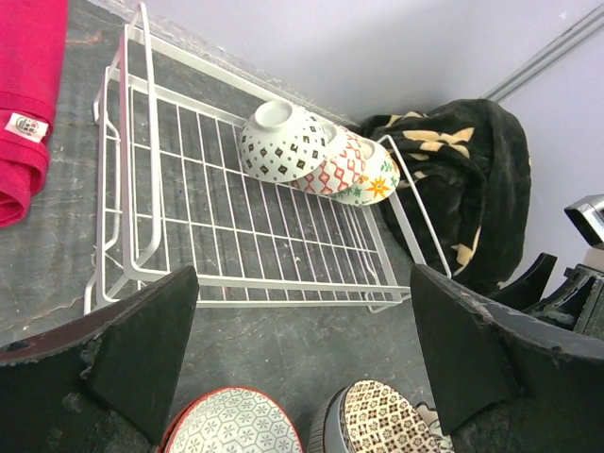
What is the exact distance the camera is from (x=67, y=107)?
15.15 inches

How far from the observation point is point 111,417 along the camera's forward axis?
0.08 meters

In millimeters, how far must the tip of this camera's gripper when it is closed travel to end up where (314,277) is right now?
366

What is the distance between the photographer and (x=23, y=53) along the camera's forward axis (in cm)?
36.9

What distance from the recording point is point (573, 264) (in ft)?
2.34

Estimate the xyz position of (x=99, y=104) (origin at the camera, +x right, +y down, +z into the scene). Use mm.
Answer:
(-231, -136, 406)

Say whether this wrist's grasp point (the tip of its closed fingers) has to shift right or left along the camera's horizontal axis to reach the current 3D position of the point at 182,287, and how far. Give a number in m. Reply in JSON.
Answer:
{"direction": "left", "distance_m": 0.042}

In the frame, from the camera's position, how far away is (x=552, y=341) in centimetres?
7.3

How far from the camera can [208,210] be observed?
0.44m

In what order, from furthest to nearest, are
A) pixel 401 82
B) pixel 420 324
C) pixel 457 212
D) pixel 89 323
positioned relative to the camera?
pixel 401 82 → pixel 457 212 → pixel 420 324 → pixel 89 323

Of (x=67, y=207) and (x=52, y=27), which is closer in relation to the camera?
(x=67, y=207)

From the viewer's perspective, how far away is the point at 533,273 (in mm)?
349

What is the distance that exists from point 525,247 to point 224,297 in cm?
67.7

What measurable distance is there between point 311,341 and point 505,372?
0.39m

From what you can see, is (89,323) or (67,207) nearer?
(89,323)

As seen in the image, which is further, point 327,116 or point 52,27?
point 327,116

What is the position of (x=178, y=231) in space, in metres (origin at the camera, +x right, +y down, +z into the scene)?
(-0.140, 0.006, 0.401)

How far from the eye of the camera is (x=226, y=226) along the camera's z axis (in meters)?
0.45

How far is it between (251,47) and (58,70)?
0.30 m

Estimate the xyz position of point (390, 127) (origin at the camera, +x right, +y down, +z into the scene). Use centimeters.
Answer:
(17.1, -20.2, 75.6)

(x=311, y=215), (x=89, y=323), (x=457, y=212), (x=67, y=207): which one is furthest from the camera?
(x=457, y=212)

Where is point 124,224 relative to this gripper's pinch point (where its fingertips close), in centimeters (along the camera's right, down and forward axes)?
(-12.3, -2.0, 10.2)

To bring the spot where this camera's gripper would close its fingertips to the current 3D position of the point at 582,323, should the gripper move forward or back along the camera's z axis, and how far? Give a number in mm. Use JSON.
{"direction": "forward", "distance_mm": 103}

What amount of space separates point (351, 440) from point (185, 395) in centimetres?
14.8

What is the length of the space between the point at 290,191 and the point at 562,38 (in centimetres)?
69.5

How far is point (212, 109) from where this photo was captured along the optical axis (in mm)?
463

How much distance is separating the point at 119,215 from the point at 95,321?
11.96 inches
